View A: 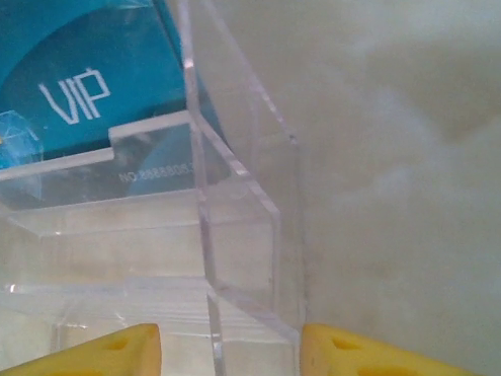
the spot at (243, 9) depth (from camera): 5.8 inches
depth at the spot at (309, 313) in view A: 4.7 inches
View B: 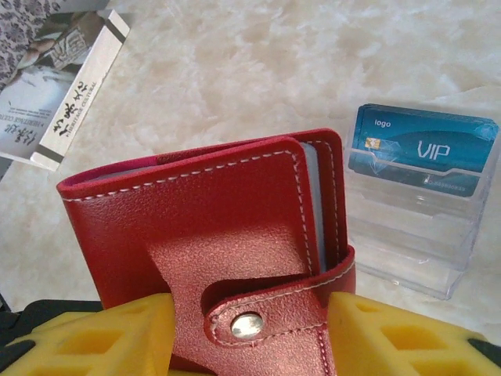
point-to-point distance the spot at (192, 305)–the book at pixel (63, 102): 18.4 inches
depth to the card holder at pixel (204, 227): 3.3 inches
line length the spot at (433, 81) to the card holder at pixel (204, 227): 12.4 inches
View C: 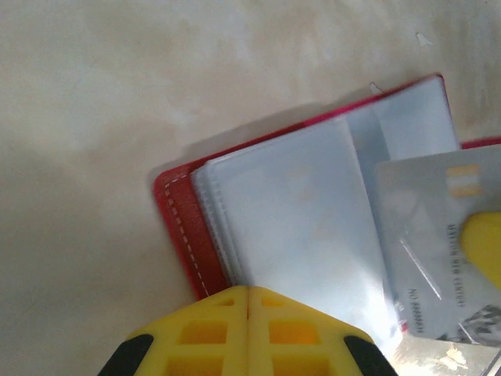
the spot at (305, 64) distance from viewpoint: 4.6 inches
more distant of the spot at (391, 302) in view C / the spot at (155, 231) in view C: The spot at (391, 302) in view C
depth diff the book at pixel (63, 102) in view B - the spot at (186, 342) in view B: 13.7 inches
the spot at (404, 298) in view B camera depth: 9.7 inches
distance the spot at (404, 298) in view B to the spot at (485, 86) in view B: 8.3 inches
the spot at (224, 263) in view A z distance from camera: 5.2 inches
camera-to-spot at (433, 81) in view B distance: 11.9 inches
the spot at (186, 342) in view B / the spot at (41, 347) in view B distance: 1.8 inches
